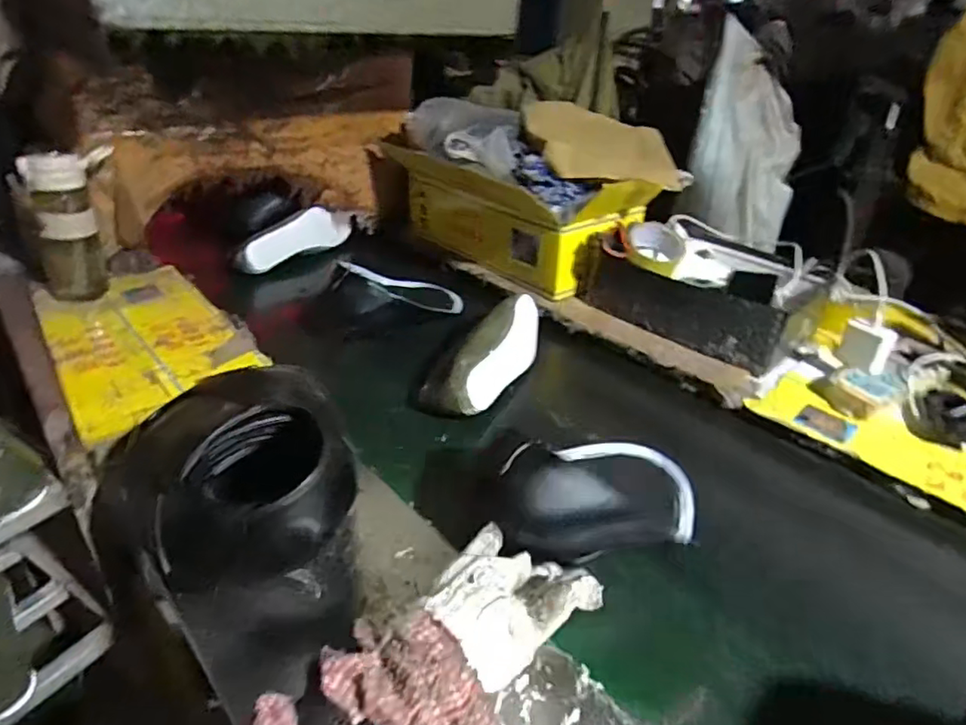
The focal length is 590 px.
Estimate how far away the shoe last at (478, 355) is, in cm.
83.8
